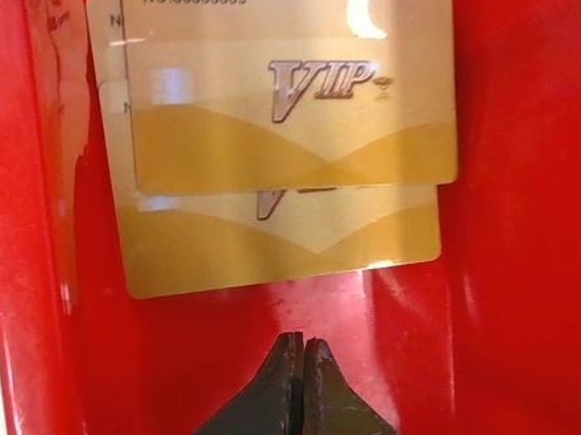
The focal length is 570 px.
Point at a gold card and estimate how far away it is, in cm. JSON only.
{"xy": [294, 65], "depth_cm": 14.2}
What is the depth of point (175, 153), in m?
0.138
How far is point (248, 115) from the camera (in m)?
0.141
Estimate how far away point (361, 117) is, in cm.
14.8
